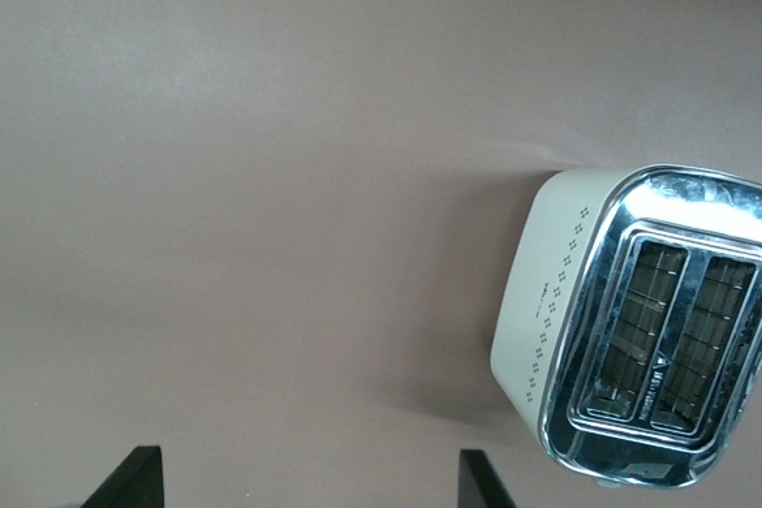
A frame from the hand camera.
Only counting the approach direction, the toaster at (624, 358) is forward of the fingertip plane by 0.224 metres.
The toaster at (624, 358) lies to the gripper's right.
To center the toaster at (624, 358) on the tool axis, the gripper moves 0.229 metres to the right and 0.031 metres down.
